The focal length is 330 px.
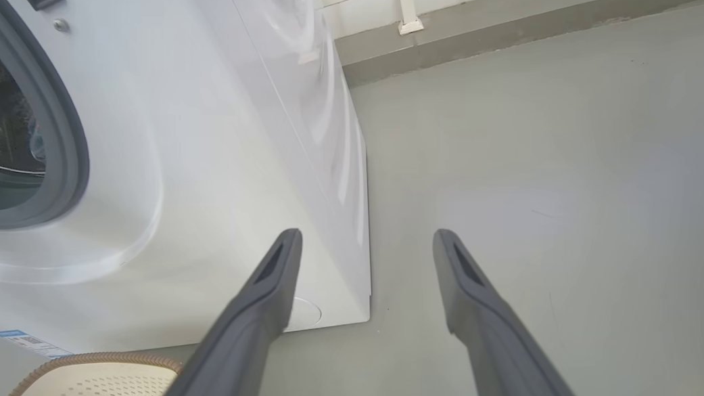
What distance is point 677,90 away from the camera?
1.973 ft

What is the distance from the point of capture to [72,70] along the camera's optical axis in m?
0.216

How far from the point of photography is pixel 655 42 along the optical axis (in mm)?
717

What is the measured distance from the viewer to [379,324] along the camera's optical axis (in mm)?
460

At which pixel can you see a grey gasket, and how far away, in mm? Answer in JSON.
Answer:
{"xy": [69, 145], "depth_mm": 260}

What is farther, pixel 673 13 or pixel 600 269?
pixel 673 13

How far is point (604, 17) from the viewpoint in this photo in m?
0.804

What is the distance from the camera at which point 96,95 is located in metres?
0.230

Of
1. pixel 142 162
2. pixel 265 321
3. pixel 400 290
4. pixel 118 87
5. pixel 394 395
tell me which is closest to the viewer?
pixel 265 321

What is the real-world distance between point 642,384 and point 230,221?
0.451 meters

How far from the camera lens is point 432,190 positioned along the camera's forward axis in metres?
0.605

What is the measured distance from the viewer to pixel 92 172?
283 millimetres

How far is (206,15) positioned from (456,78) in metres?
0.780

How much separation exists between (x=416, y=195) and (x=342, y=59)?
535mm

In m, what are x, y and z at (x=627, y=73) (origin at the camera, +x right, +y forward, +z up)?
(0.606, 0.674, 0.273)

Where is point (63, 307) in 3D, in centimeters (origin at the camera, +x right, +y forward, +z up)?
(-36.6, 41.2, -14.0)

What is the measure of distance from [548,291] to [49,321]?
67.7 centimetres

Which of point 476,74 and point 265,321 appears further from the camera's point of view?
point 476,74
